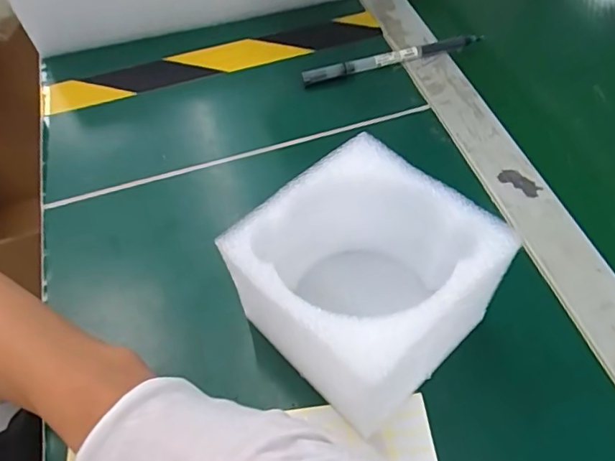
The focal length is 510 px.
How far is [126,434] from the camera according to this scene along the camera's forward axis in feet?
0.72

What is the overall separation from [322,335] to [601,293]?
0.20 m

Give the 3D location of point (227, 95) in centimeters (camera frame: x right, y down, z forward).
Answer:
(-7.2, -12.1, 45.5)

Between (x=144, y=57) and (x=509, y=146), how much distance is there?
0.33 meters

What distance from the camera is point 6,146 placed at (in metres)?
1.26

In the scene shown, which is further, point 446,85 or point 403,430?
point 446,85

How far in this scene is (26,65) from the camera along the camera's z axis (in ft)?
3.45

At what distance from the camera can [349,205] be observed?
26.4 cm

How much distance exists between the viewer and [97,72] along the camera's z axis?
465 mm

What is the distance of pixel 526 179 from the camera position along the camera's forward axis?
0.36 meters

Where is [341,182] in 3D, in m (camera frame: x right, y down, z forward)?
(0.017, -0.024, 0.253)

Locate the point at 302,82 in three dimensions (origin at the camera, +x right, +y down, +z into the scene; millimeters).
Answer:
(-4, -123, 425)

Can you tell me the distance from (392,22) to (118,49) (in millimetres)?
256

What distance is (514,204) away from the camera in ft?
1.14

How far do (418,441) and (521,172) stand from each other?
8.04 inches

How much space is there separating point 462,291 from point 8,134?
130.5 cm

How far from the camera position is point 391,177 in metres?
0.25

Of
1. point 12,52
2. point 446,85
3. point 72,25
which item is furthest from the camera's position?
point 12,52

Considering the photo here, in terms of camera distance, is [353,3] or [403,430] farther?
[353,3]

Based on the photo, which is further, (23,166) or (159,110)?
(23,166)

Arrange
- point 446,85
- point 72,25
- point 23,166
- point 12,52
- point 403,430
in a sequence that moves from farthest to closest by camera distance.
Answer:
point 23,166 → point 12,52 → point 72,25 → point 446,85 → point 403,430

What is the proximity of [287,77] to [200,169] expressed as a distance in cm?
11.6

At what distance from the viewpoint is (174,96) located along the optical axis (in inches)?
17.64
